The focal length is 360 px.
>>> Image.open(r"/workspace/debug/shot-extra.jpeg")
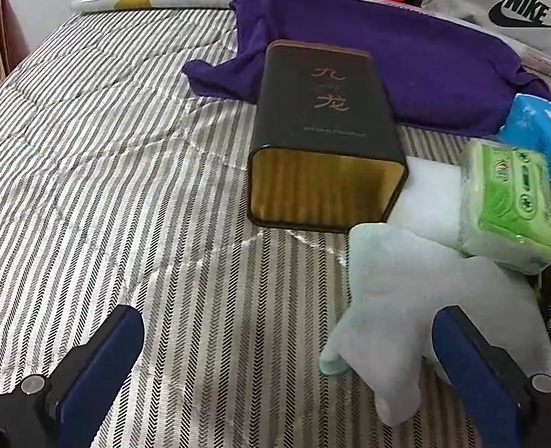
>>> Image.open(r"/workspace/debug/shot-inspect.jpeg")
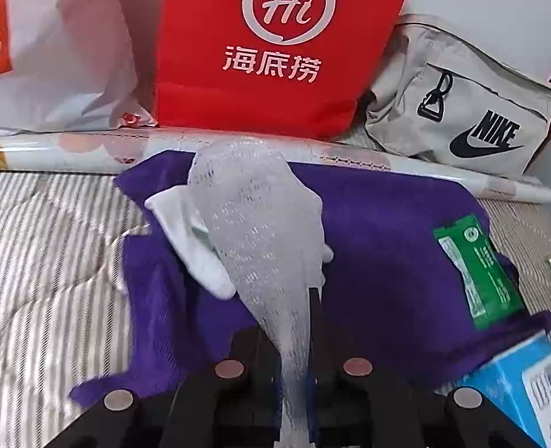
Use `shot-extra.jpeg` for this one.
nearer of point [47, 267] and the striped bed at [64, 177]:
Point [47, 267]
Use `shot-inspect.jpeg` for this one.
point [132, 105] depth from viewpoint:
33.8 centimeters
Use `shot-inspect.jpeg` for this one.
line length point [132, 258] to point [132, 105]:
19.9 centimeters
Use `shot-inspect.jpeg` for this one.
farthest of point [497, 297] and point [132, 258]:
Point [497, 297]
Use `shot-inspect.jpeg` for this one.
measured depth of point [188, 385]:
7.1 centimeters
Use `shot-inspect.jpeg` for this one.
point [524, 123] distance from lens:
40.5 centimeters
